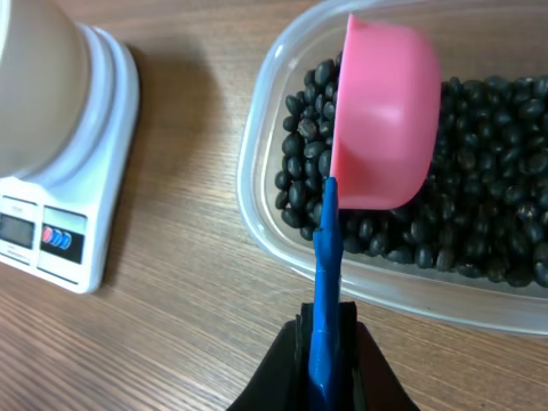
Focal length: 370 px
The distance separating the scale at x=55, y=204 from the fingertips is 31.0 cm.
The distance separating the blue handle from the fingertips is 2.7 cm.
Aligning the claw with the pink scoop in the gripper's own frame takes 2.0 cm to the right and 5.1 cm up.
The arm brings its fingertips to the bowl at x=512, y=39 by translating the gripper 9.7 cm to the right, 7.0 cm up and 14.1 cm forward.
The remaining forward travel before the fingers are even with the pink scoop is 5.2 cm.
